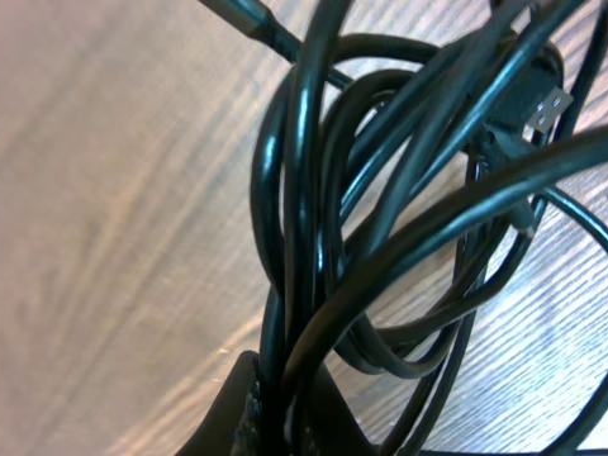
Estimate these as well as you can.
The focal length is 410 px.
Q1. Please report the distance between the lens and the point at <85, 213>. (Unit: centimeters)
A1. ~27.3 cm.

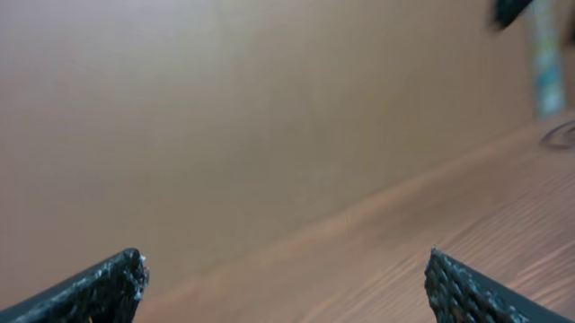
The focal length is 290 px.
Q2. Please report the distance between the lens and the point at <474, 135>. (Unit: centimeters)
A2. ~82.6 cm.

